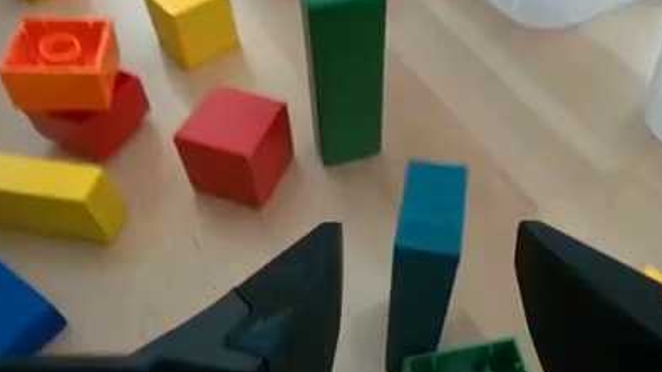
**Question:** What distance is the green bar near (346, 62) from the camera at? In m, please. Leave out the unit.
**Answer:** 0.177

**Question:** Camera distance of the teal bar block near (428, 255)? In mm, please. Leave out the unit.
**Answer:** 109

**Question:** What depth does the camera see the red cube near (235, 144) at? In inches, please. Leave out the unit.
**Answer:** 7.4

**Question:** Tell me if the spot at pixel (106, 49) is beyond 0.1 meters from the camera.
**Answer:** Yep.

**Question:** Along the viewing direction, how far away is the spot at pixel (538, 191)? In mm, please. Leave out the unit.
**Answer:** 203

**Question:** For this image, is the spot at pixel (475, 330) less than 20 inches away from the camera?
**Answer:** Yep.

